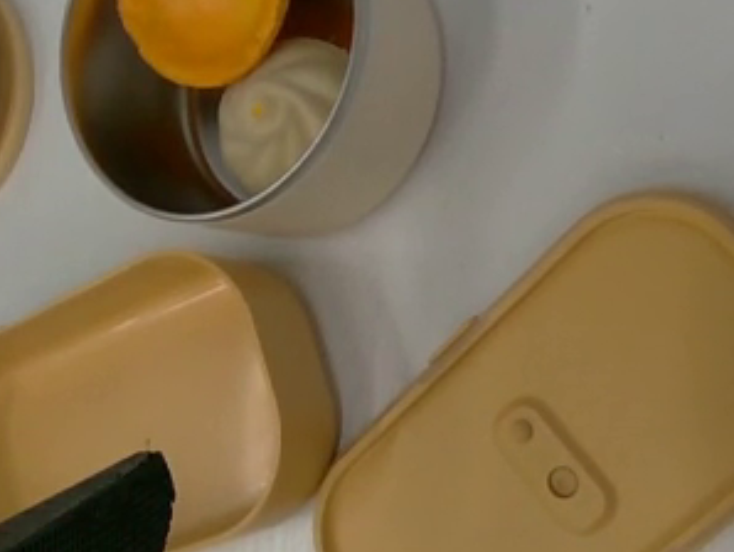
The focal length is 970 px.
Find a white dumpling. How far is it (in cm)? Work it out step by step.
Pixel: (277, 107)
Opposite edges: (225, 161), (338, 47)
Size in the image = √((338 - 225)² + (161 - 47)²) = 161 px
True size ≈ 5.5 cm
Depth = focal length × true size / size in the image = 970 × 5.5 / 161 = 33.1 cm
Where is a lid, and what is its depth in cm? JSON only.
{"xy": [567, 452], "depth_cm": 30.7}
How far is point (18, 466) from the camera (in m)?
0.403
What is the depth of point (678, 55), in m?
0.301
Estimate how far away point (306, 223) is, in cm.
32.0
